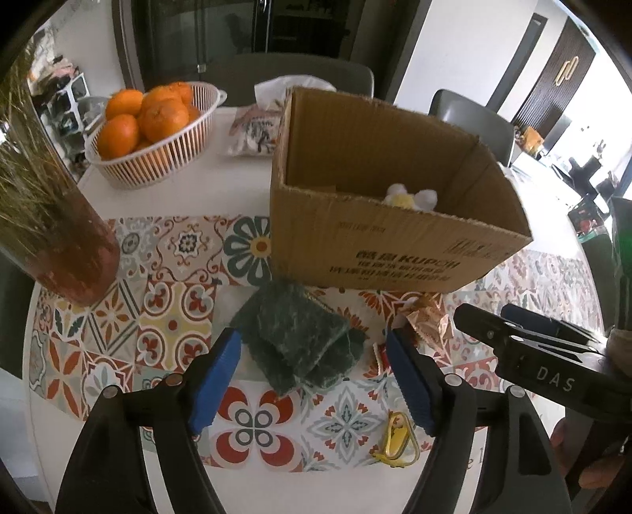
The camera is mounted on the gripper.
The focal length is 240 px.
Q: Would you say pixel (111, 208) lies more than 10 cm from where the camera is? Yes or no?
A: yes
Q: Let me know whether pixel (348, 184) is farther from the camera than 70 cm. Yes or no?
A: no
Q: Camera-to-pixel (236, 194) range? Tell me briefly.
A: About 31.1 cm.
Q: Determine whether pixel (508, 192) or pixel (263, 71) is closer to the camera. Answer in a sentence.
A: Pixel (508, 192) is the nearer one.
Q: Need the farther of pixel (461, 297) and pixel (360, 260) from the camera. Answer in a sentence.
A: Pixel (461, 297) is the more distant one.
